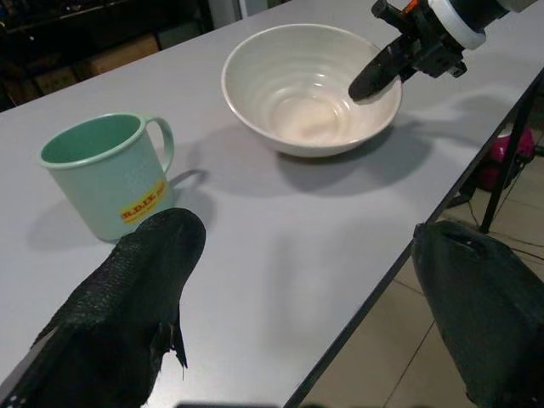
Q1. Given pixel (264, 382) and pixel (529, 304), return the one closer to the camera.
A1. pixel (529, 304)

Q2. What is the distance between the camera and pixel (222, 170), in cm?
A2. 33.8

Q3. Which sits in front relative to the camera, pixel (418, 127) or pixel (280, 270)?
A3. pixel (280, 270)

